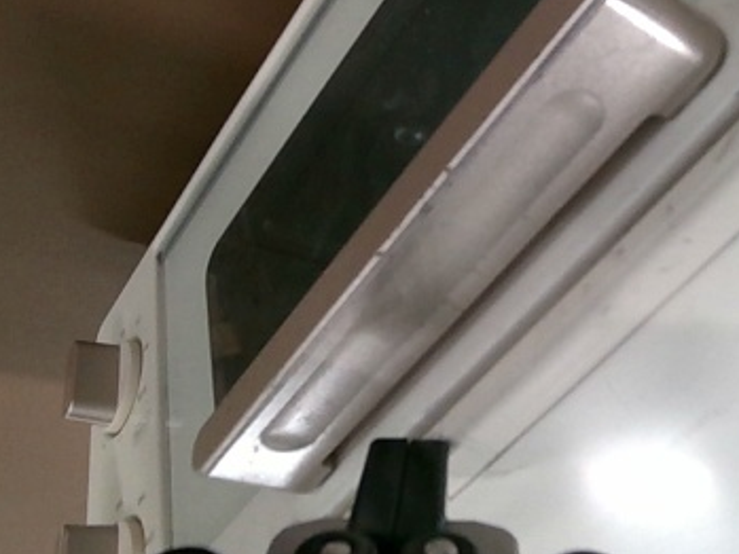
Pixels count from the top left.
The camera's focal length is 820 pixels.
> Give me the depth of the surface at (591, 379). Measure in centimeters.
15.0 centimeters
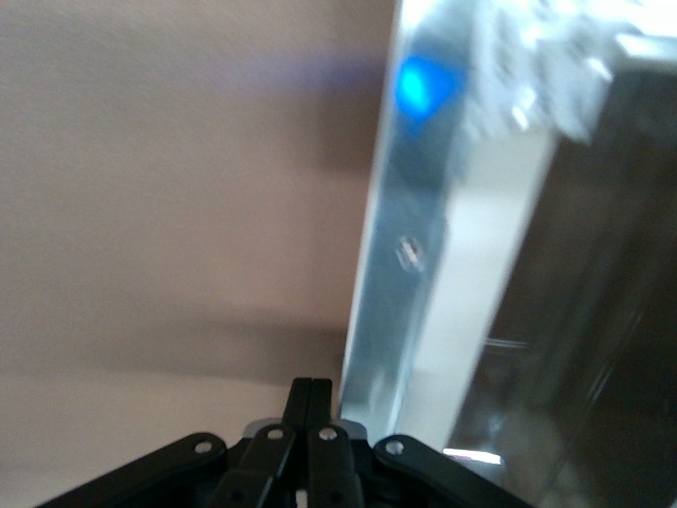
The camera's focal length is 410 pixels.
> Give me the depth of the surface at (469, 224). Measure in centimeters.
10.3 centimeters
